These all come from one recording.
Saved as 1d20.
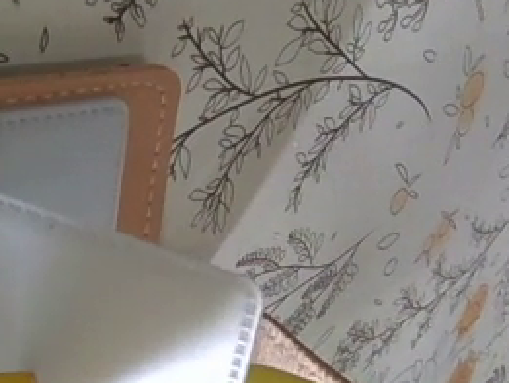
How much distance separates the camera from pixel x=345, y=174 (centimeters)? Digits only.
19.5
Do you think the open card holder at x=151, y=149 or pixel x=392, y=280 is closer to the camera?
open card holder at x=151, y=149
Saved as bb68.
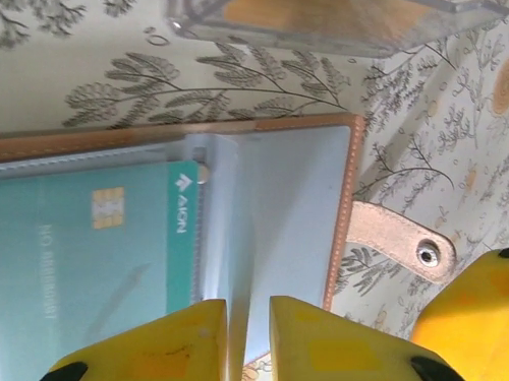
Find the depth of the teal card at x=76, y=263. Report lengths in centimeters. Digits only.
10.4
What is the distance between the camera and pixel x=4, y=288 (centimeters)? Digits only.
9.5
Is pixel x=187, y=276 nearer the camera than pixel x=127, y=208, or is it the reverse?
pixel x=127, y=208
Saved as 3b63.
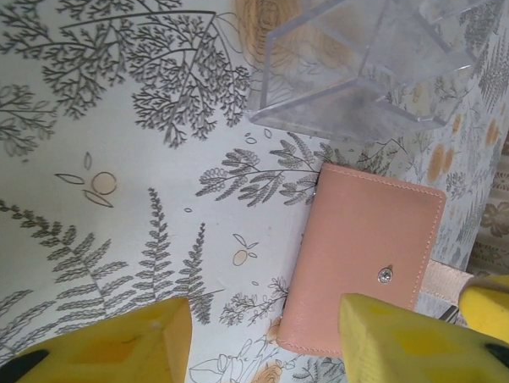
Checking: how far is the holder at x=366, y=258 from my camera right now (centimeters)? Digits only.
18.0
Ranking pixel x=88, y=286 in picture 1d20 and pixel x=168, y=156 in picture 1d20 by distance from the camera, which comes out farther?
pixel x=168, y=156 in picture 1d20
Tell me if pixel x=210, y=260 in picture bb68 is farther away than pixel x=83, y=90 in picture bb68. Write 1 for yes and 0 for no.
1
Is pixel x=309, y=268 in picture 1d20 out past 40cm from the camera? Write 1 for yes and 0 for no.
0
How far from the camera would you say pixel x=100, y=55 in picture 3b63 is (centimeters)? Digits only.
9.2
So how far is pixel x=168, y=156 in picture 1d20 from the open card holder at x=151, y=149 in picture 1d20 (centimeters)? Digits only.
0.6
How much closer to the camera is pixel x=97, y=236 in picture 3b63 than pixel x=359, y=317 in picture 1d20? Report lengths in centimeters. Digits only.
12.8
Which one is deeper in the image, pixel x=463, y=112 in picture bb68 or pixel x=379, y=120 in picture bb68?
pixel x=463, y=112 in picture bb68
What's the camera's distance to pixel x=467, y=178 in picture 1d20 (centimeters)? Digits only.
26.0
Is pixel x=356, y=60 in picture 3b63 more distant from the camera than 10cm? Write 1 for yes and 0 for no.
1
